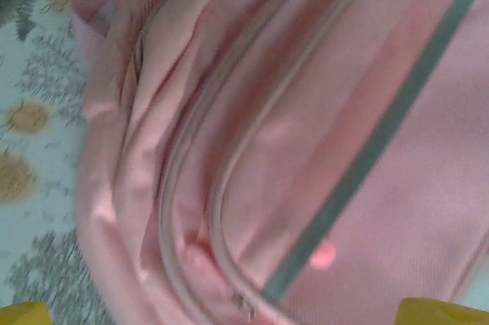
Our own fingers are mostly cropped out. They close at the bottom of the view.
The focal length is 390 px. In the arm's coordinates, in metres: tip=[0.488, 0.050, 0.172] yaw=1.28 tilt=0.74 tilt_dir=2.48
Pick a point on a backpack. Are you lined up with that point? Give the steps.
Backpack: pixel (308, 155)
Where the gripper would land if lowered vertically: (156, 290)
Error right in the image ~ 0.066 m
Error up in the image ~ 0.063 m
Image right, in the arm's axes = (cos(yaw), sin(yaw)) = (cos(1.28), sin(1.28)) = (0.287, 0.958)
Image up, in the arm's axes = (-sin(yaw), cos(yaw)) = (-0.958, 0.287)
Move = error right * image right + error up * image up = 0.066 * (0.287, 0.958) + 0.063 * (-0.958, 0.287) = (-0.041, 0.081) m
Goal = tip + move = (0.488, 0.050) + (-0.041, 0.081) = (0.447, 0.131) m
Length of the move = sqrt((-0.041)**2 + 0.081**2) = 0.091 m
Lined up (within 0.02 m)? 0.091 >= 0.02, so no
